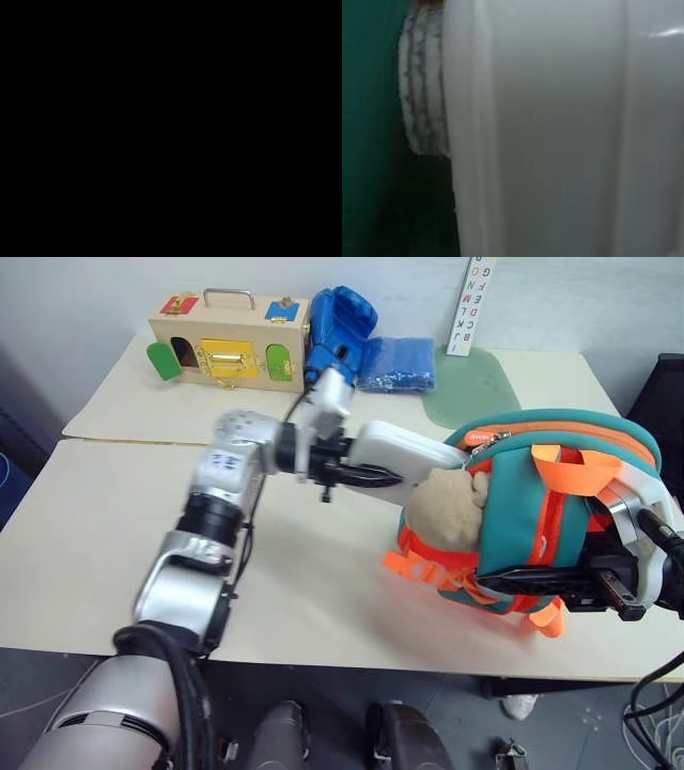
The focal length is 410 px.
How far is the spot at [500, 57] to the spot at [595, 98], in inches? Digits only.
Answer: 0.5
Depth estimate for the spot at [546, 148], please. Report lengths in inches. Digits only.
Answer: 2.2
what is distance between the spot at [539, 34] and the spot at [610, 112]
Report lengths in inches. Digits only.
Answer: 0.6
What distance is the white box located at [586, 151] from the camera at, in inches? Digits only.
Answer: 2.2
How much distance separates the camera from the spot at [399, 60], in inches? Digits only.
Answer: 2.5
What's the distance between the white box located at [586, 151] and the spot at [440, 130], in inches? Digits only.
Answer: 0.9
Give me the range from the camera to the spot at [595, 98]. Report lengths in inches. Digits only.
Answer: 2.2
